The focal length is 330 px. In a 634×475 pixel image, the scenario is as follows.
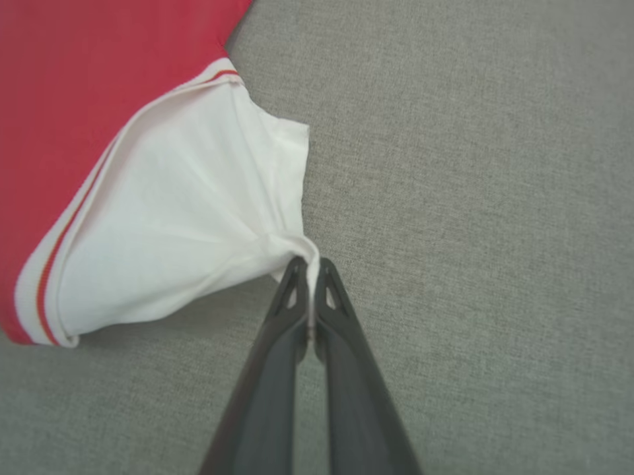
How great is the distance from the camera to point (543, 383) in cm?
14.1

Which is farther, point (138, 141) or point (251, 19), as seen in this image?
point (251, 19)

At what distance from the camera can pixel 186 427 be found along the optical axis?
0.127m

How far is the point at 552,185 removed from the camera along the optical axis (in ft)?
0.561

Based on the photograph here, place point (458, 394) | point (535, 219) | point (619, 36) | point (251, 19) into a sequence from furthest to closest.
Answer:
point (619, 36) > point (251, 19) > point (535, 219) > point (458, 394)

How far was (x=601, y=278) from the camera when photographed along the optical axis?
0.157 m

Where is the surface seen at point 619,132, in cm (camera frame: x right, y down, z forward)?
(17.4, -6.0, 18.9)

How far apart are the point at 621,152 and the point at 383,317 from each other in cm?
16.8

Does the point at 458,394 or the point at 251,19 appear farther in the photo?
the point at 251,19

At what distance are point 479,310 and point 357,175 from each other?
83mm

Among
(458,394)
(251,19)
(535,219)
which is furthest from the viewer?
(251,19)

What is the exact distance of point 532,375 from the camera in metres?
0.142

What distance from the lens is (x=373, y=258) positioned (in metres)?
0.151

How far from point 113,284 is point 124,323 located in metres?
0.020

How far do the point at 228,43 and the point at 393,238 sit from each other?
14.9 cm

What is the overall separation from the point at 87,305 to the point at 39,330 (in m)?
0.024

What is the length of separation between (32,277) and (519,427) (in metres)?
0.213

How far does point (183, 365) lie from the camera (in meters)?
0.133

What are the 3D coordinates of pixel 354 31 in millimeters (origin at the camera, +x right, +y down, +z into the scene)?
(23, -127, 199)

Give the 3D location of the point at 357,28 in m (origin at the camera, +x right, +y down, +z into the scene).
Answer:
(0.025, -0.131, 0.201)

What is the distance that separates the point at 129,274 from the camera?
0.130 meters

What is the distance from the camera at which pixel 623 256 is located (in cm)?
16.2

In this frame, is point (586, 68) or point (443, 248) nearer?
point (443, 248)
